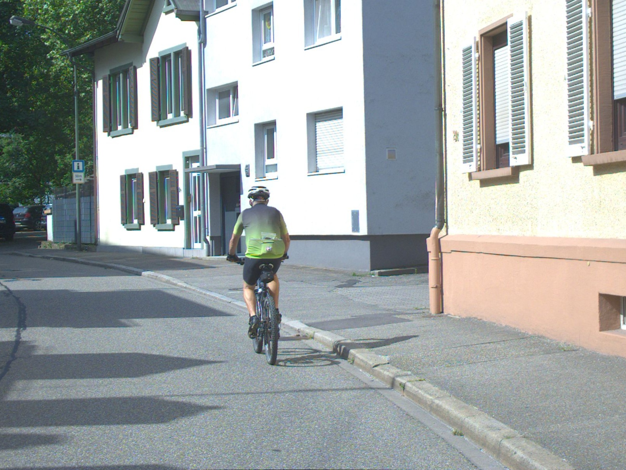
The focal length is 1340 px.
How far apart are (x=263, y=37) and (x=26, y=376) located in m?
21.5

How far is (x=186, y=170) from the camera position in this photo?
38.1 meters

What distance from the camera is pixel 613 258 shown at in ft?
37.5

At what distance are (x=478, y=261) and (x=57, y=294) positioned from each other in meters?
11.0

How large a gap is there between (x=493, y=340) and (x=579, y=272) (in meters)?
1.60

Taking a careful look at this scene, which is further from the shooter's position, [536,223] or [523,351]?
[536,223]

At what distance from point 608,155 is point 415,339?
346 centimetres

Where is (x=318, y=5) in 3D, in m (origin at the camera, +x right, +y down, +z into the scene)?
(0.13, -5.13, 30.23)

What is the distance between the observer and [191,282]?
89.1ft

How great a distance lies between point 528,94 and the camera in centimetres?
1370

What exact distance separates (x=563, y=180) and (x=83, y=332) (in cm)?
687

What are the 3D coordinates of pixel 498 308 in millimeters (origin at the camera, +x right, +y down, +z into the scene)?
(2047, 811, 14876)

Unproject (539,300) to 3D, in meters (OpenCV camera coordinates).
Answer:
(2.26, 0.65, 13.43)

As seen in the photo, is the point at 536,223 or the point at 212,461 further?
the point at 536,223

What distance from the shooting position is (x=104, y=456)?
8.36m

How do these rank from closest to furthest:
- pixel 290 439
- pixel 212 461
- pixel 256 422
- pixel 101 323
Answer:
1. pixel 212 461
2. pixel 290 439
3. pixel 256 422
4. pixel 101 323

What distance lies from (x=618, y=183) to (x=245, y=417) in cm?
392

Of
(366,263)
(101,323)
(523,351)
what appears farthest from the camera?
(366,263)

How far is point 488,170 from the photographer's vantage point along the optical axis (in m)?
15.2

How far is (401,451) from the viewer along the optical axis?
28.4 ft

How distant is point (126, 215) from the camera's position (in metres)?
43.1

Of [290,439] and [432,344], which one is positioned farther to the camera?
[432,344]

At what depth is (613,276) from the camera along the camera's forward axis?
11.5m
